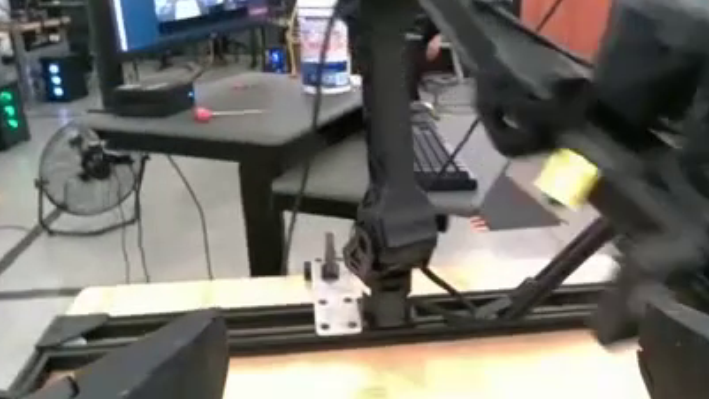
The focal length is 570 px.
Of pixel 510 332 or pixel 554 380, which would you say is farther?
pixel 510 332

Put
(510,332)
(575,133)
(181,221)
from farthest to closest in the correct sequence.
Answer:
1. (181,221)
2. (510,332)
3. (575,133)

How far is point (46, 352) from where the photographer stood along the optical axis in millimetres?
609

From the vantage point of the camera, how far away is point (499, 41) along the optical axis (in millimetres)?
394

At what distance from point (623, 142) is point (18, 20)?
18.833 ft

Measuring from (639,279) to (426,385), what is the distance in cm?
37.1

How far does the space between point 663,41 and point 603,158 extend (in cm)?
6.8

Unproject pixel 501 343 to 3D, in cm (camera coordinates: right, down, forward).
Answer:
(16.6, 16.3, 63.5)

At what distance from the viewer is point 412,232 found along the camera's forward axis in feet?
1.943

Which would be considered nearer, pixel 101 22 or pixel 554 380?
pixel 554 380

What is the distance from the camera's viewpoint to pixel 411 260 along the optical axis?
1.992ft

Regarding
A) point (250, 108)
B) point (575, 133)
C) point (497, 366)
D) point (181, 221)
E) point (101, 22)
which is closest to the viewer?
point (575, 133)

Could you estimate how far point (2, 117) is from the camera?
14.741 ft

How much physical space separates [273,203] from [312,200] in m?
0.085

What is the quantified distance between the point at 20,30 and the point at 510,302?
549.6 cm

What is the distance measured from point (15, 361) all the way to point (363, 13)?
6.567ft

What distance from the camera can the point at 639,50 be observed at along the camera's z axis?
285 mm

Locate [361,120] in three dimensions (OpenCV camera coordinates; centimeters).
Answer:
(1.6, -16.3, 119.9)

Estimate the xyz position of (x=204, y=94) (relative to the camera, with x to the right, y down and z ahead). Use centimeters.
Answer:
(-32.1, -22.5, 124.7)

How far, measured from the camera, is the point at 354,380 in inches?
22.93

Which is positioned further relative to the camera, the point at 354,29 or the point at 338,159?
the point at 338,159

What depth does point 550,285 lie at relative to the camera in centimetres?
63.4

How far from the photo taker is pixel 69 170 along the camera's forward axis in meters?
3.162
